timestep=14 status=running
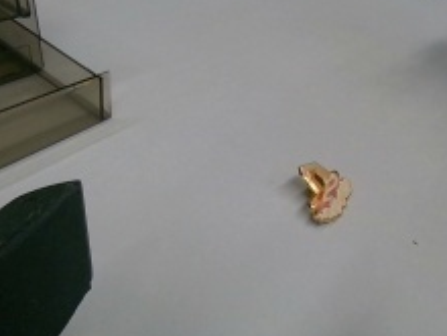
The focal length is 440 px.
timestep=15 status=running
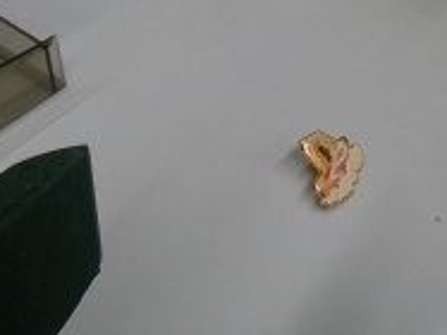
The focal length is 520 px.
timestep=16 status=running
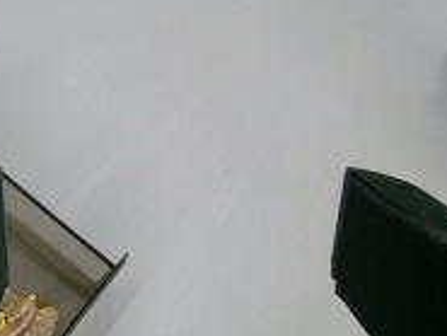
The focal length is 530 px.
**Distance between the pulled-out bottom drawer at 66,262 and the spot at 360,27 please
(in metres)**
0.286 metres

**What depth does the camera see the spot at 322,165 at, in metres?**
0.286 metres

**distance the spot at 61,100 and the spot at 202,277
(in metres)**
0.100 metres

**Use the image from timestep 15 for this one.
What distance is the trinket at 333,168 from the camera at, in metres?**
0.223 metres

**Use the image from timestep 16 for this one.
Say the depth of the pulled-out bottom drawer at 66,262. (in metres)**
0.176 metres

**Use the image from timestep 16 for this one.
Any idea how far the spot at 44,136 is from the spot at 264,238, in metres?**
0.107 metres

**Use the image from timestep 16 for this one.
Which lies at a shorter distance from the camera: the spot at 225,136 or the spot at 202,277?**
The spot at 202,277

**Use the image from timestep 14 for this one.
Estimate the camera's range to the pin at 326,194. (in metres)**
0.223 metres

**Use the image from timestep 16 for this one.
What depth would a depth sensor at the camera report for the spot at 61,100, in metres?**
0.232 metres

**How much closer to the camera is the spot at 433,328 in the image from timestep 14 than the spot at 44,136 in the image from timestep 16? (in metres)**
0.039 metres

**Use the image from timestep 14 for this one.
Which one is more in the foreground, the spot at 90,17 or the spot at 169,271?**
The spot at 169,271

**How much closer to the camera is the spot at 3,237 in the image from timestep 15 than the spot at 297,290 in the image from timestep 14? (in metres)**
0.118 metres

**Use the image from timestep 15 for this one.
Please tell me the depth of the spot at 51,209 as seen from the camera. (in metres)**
0.078 metres

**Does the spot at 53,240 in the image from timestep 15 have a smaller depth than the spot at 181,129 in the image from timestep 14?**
Yes

